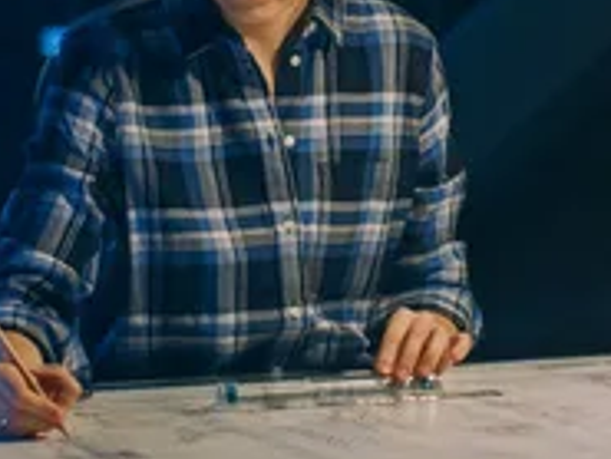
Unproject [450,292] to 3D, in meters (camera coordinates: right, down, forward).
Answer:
(0.16, 0.07, 2.92)

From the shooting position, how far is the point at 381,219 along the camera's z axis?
2935 millimetres

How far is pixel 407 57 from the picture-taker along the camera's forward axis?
3.00 meters

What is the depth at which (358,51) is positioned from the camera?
2.96 metres

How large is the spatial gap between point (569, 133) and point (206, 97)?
184 inches

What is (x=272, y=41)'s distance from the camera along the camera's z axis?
290 cm

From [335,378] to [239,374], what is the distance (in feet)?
0.45

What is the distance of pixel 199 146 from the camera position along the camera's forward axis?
9.32 feet

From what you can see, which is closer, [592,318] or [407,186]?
[407,186]

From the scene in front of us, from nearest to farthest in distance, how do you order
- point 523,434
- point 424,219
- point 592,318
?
point 523,434 → point 424,219 → point 592,318

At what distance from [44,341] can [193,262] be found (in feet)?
0.74

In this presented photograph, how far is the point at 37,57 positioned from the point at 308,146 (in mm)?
441

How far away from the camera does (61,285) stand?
107 inches

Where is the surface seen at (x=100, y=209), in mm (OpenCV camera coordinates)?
(-213, -21, 2810)

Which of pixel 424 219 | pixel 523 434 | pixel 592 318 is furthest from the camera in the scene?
pixel 592 318

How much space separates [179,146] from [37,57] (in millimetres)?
413

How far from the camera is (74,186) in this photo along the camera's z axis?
276 cm

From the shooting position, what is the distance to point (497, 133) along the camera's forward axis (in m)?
7.09

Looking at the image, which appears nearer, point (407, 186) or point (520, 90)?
point (407, 186)

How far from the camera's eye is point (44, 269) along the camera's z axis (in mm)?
2703

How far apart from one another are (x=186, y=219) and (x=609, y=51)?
4.58m

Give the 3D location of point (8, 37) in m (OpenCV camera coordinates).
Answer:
(-0.74, -0.48, 6.74)
